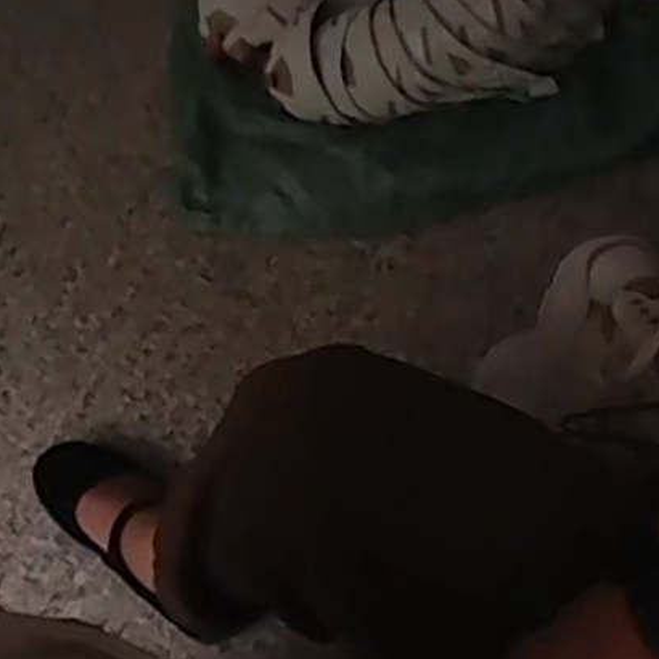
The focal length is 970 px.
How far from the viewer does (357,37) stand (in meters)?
1.075

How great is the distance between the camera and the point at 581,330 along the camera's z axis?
0.683m

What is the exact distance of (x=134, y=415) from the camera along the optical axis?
972 mm

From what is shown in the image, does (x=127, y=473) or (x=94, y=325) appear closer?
(x=127, y=473)

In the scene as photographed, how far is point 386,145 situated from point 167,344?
31.8 cm

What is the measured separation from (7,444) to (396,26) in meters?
0.591

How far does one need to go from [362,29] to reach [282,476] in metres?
0.708

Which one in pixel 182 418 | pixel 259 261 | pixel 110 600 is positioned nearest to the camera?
pixel 110 600

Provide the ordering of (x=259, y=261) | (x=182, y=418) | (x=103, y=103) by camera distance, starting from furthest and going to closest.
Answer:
(x=103, y=103) → (x=259, y=261) → (x=182, y=418)

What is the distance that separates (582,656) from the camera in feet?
1.077

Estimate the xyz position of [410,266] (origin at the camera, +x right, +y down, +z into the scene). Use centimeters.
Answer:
(8.7, -6.8, 103.5)

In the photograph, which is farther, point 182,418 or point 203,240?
point 203,240

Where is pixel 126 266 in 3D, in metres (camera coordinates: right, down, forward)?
(-0.222, -0.070, 1.078)

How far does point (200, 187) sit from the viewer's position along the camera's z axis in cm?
109.9

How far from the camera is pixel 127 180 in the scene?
1.142m

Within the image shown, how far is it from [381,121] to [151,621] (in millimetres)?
587

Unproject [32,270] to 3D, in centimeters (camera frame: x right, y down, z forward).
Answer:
(-32.5, -6.5, 109.0)

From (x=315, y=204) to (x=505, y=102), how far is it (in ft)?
0.802

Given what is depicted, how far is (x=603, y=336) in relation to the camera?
641 mm

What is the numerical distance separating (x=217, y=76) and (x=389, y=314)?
38.7 cm

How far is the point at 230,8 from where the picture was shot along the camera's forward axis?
1.167 meters

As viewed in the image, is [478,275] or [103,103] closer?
[478,275]

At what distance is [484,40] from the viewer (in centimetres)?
102.0
